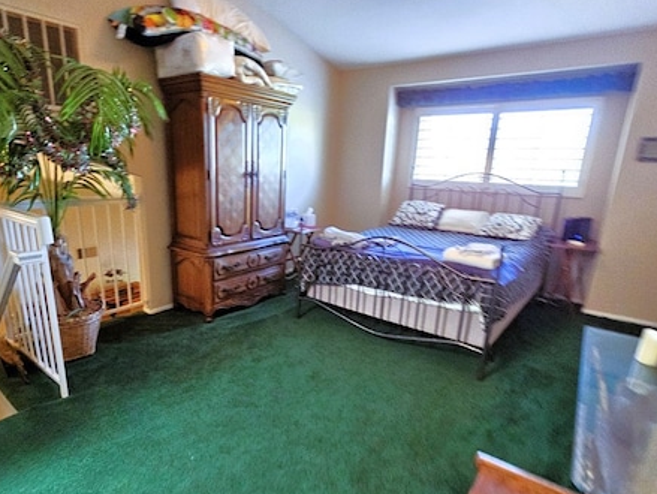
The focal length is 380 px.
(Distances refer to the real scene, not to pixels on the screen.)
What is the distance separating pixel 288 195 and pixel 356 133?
120cm

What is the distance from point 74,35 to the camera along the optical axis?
2.34 metres

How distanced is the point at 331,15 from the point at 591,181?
9.19 feet

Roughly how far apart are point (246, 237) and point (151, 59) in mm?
1504

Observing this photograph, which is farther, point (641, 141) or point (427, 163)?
point (427, 163)

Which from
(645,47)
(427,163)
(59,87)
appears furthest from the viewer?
(427,163)

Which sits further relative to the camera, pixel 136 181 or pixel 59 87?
pixel 136 181

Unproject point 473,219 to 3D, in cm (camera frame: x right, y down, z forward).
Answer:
(138, -26, 389)

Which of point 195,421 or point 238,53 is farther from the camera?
point 238,53

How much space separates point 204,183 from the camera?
275 cm

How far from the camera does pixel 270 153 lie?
10.6 feet

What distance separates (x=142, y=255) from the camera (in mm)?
2921

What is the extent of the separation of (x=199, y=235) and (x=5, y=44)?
5.18 feet

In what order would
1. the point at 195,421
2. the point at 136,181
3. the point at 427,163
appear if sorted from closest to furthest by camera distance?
1. the point at 195,421
2. the point at 136,181
3. the point at 427,163

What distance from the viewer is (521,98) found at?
3.89m

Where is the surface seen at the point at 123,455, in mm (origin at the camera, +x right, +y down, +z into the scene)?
(-921, 933, 1548)

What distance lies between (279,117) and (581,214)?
2.98 m

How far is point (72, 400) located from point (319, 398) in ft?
4.40

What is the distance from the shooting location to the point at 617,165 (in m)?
3.50

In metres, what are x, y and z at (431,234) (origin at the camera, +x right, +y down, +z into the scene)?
(0.97, -0.11, 3.81)

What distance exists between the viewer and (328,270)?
115 inches

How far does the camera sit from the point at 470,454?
1.78 metres

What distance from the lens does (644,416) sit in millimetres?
1396
